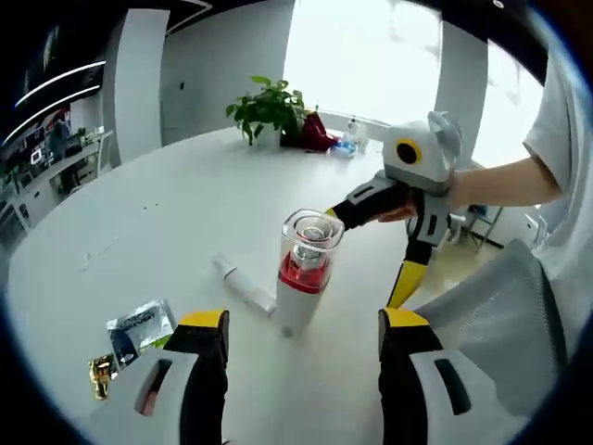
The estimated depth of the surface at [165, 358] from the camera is 4.9 centimetres.
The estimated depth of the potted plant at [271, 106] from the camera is 70.9 centimetres.
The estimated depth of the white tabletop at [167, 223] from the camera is 35.0 centimetres.
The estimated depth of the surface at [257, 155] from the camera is 75.8 centimetres.
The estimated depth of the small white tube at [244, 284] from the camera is 24.2 centimetres.
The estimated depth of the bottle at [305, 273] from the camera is 13.9 centimetres.
